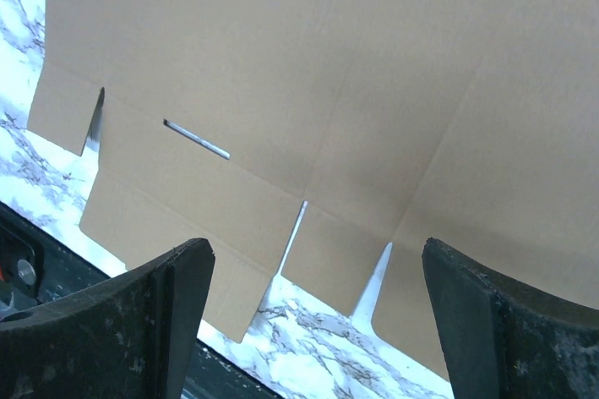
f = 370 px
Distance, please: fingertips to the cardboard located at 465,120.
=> approx. 3.9 inches
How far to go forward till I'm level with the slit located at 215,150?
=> approx. 4.2 inches
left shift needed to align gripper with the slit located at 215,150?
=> yes
